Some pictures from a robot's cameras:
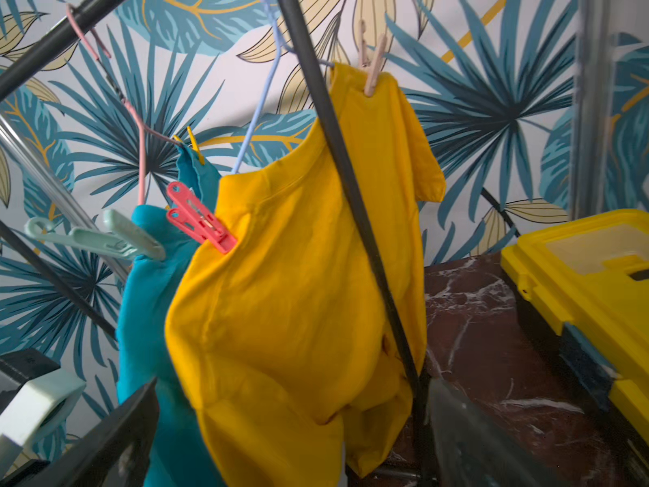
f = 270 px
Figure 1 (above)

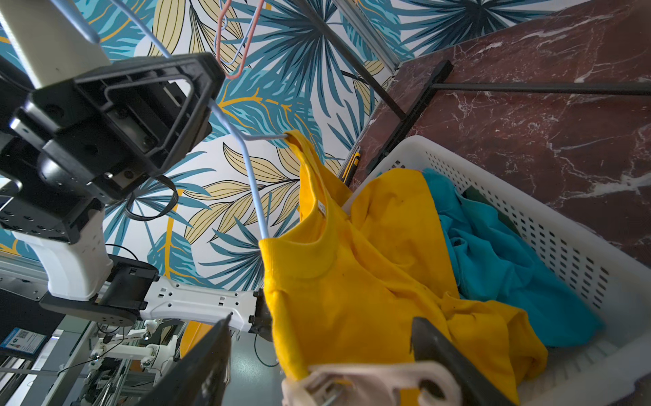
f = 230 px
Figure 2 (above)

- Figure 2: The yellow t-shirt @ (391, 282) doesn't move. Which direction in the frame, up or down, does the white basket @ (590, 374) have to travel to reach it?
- Up.
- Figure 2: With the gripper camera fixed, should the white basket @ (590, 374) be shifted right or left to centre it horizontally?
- Left.
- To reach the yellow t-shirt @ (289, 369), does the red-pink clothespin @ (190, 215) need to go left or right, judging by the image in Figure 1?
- Right.
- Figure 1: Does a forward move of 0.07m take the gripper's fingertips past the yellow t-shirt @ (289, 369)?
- No.
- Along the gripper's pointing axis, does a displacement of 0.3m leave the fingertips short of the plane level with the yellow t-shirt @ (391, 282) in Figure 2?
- No.
